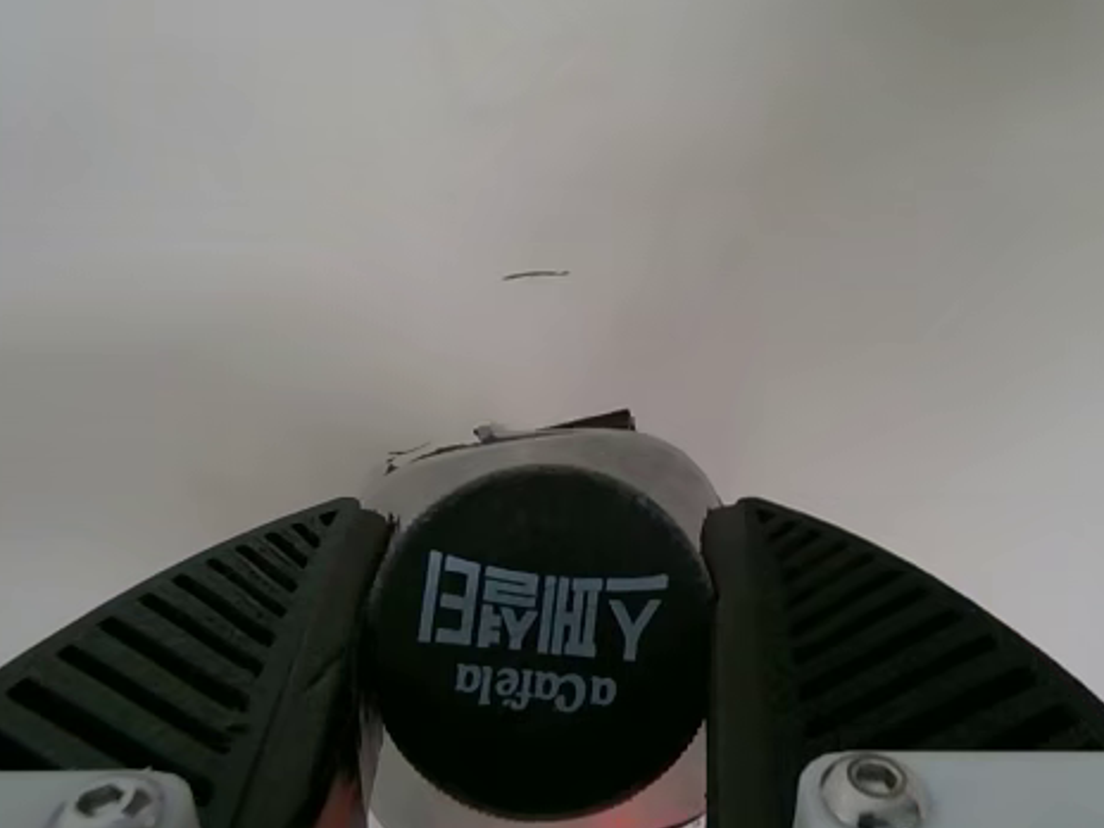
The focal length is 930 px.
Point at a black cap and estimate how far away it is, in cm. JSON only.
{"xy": [541, 610], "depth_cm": 10.4}
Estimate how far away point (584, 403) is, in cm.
32.6
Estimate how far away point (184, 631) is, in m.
0.094
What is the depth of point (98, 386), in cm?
30.9
